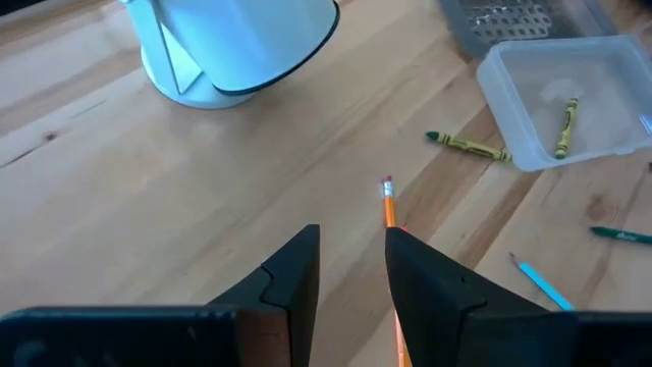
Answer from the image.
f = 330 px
The planar move that aligns the end effector with the light blue pencil @ (526, 268) is 0.16 m right and 0.11 m down.
Relative to the camera, the small yellow-green crayon @ (499, 154) sits at a depth of 0.32 m.
In this image, the orange pencil @ (388, 187) sits on the gripper's right.
The along-axis distance from the fingertips to the orange pencil @ (388, 187) works out to 0.17 m.
The left-right offset of the small yellow-green crayon @ (499, 154) with respect to the end effector is 0.16 m right.
